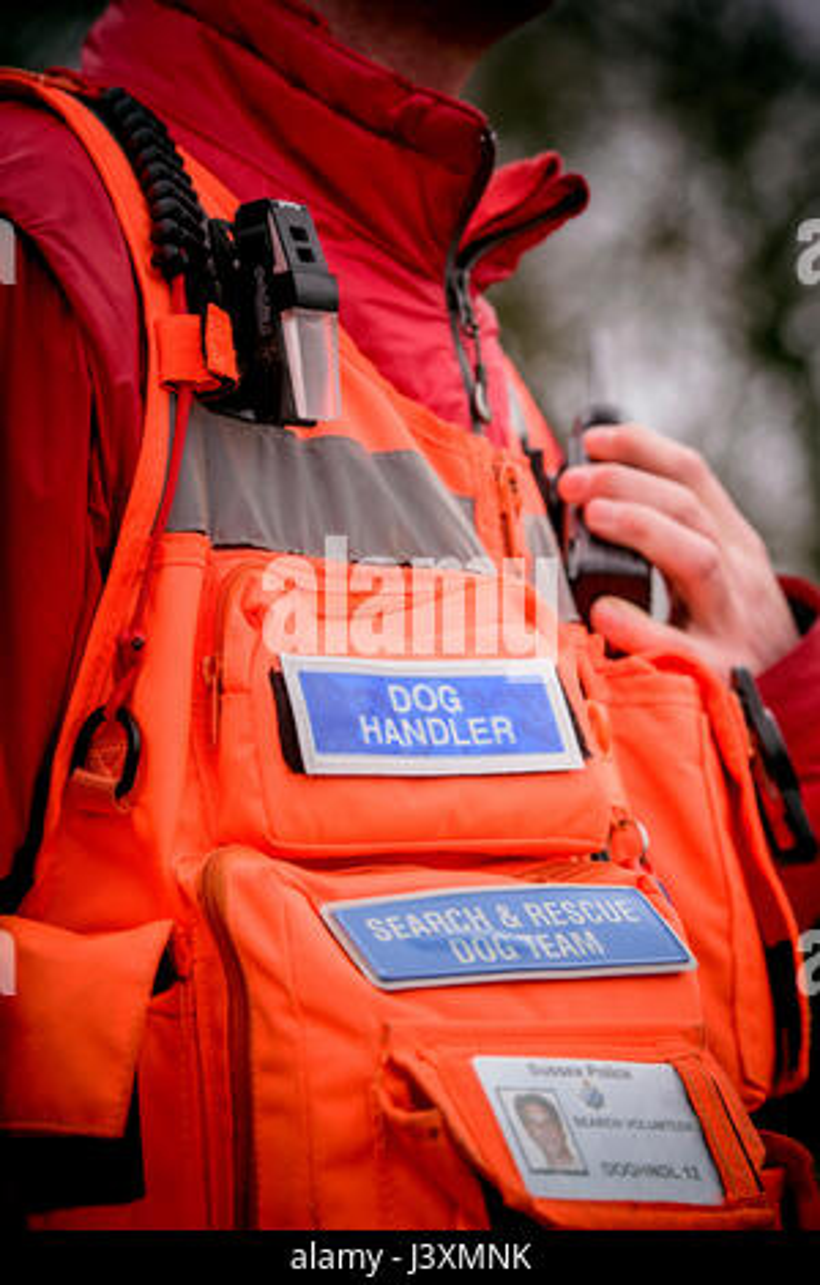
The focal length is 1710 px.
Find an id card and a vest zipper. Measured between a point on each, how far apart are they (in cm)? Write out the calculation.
Id card: pixel (599, 1130), depth ≈ 63.3 cm
Vest zipper: pixel (233, 1040), depth ≈ 61.8 cm
Offset across the image ≈ 13.9 cm
Depth offset = 63.3 − 61.8 = 1.5 cm
Straight-line distance = √(offset across the image² + depth offset²) = √(13.9² + 1.5²) = 14.0 cm
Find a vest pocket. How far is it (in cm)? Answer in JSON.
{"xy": [345, 1023], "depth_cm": 61.8}
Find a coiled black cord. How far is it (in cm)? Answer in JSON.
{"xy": [165, 195], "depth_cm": 69.5}
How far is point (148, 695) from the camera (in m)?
0.669
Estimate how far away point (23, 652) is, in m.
0.675
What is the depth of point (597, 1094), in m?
0.641
